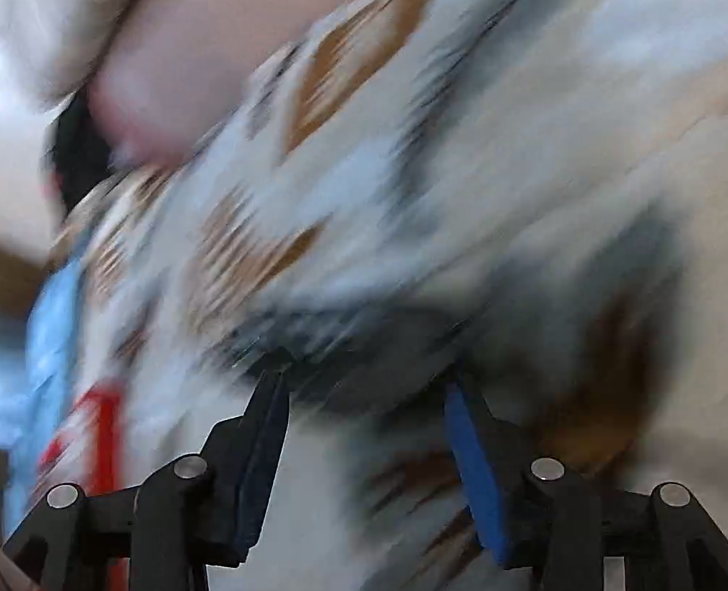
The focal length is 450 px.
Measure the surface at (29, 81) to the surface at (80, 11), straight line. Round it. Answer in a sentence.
The actual distance between the surface at (29, 81) and the surface at (80, 11) is close to 16cm.
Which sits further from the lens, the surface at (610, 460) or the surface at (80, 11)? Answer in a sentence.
In terms of distance to the camera, between the surface at (80, 11) and the surface at (610, 460) the larger belongs to the surface at (80, 11).
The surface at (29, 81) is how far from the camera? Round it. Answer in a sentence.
The distance from the camera to the surface at (29, 81) is 41cm.
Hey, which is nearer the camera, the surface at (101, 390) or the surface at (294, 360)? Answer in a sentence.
Of the surface at (101, 390) and the surface at (294, 360), nearest the camera position is the surface at (294, 360).
